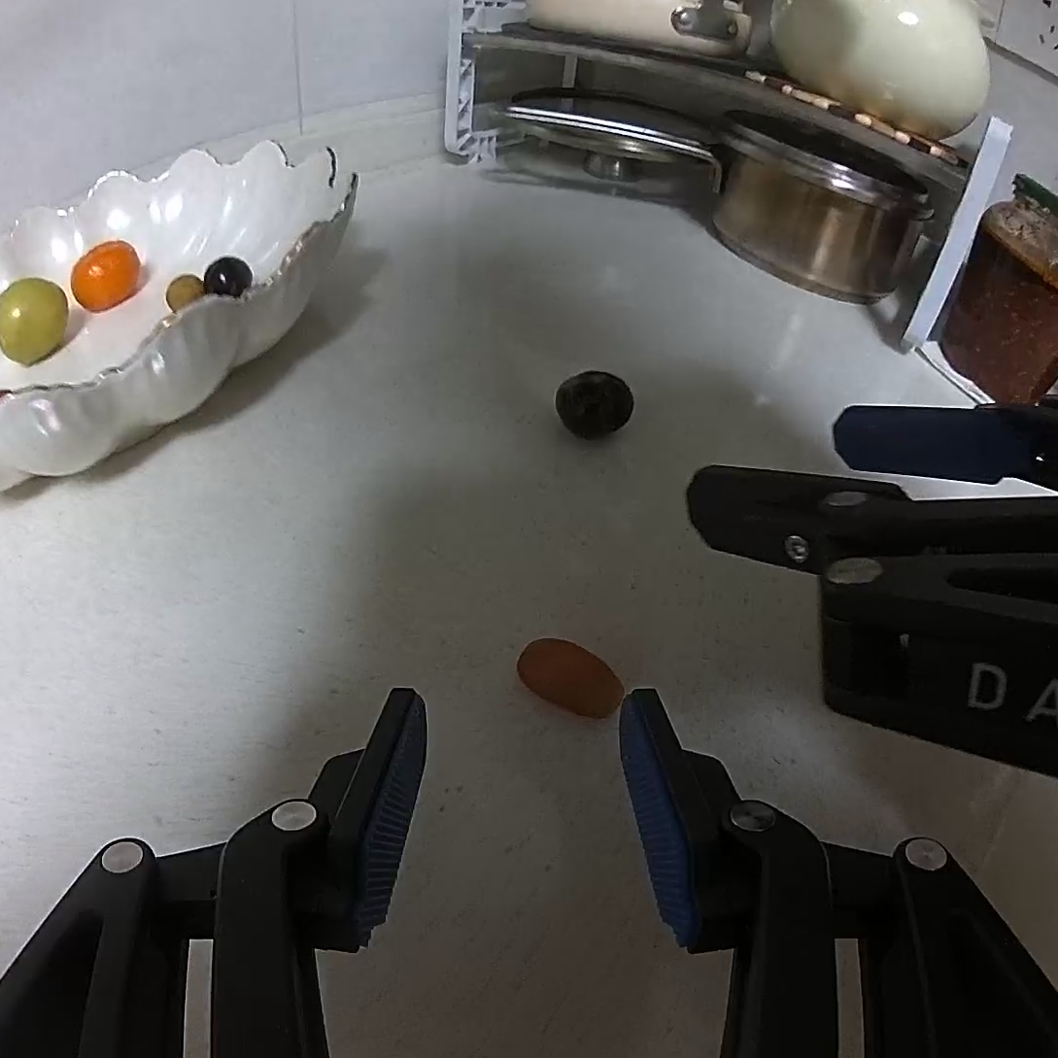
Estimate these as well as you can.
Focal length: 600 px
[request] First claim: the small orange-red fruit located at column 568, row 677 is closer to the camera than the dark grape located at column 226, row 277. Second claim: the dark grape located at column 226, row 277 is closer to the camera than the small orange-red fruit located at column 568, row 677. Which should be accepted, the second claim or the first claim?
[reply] the first claim
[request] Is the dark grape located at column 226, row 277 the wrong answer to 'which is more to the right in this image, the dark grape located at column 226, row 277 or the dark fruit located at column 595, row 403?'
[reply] yes
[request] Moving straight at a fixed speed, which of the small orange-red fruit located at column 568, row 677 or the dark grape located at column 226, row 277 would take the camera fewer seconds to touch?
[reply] the small orange-red fruit
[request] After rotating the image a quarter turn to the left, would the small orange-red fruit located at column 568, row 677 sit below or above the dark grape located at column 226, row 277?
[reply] above
